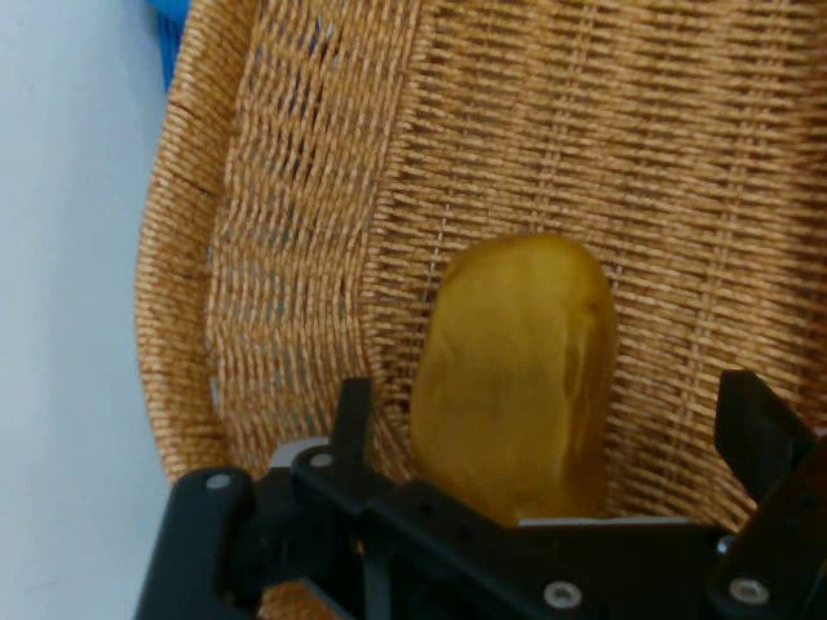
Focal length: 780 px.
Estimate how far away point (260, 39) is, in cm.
25.9
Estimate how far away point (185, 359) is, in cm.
23.6
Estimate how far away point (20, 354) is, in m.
0.34
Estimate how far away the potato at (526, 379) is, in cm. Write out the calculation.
Physical span ~ 5.5 cm
Edge pixels: (418, 370), (609, 386)
Apparent span = sqrt((609 - 418)**2 + (386 - 370)**2) = 192 px
Depth = focal length * physical span / apparent span = 780 * 5.5 / 192 = 22.3 cm
